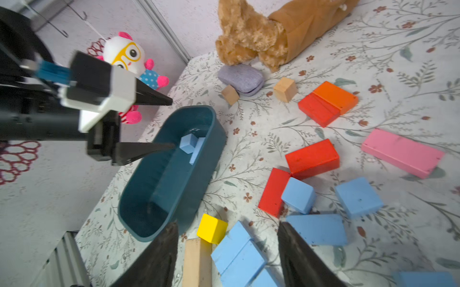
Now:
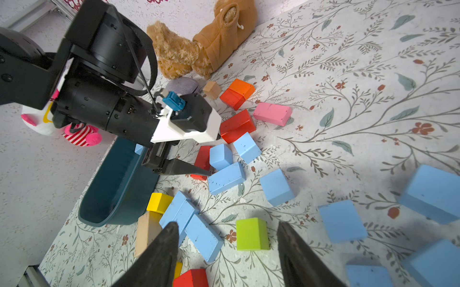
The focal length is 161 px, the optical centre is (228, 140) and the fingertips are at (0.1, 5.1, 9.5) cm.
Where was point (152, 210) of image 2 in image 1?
[205, 239]
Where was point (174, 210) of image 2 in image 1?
[231, 247]
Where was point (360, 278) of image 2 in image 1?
out of view
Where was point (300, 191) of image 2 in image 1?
out of view
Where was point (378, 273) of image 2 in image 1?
out of view
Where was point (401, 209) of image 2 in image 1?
out of view
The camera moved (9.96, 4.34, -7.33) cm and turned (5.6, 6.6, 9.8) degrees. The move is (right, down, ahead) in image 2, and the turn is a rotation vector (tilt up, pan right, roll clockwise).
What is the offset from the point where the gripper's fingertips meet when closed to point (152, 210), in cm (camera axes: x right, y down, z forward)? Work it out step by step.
Same point in image 1: (205, 239)
Lens distortion: small
Without the rotation = (205, 239) rotated by (-5.6, -6.6, -9.8) degrees = (204, 269)
Disparity in y = 269 - 210 = 59 px
Pixels from centre = 269 - 140 = 129 px
Depth = (focal length * move down - pixels from centre * move ahead) / disparity = (161 * 4.34 - 129 * (-7.33)) / 59 = (698.74 - (-945.57)) / 59 = 1644.31 / 59 = 27.9 cm
Right of the camera ≈ -13.1 cm
Down from the camera ≈ 11.3 cm
From the fingertips = (right, down, depth) - fingertips = (-13.1, 11.3, 27.9) - (0.1, 5.1, 9.5) = (-13.2, 6.2, 18.4) cm
Between the fingers? no
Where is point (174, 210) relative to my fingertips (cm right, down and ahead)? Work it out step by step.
Same point in image 1: (231, 247)
Lens distortion: small
Without the rotation = (231, 247) rotated by (-5.6, -6.6, -9.8) degrees = (233, 270)
Disparity in y = 270 - 210 = 60 px
Pixels from centre = 270 - 140 = 130 px
Depth = (focal length * move down - pixels from centre * move ahead) / disparity = (161 * 4.34 - 130 * (-7.33)) / 60 = (698.74 - (-952.9)) / 60 = 1651.64 / 60 = 27.5 cm
Right of the camera ≈ -9.2 cm
Down from the camera ≈ 11.1 cm
From the fingertips = (right, down, depth) - fingertips = (-9.2, 11.1, 27.5) - (0.1, 5.1, 9.5) = (-9.3, 6.0, 18.0) cm
Between the fingers? no
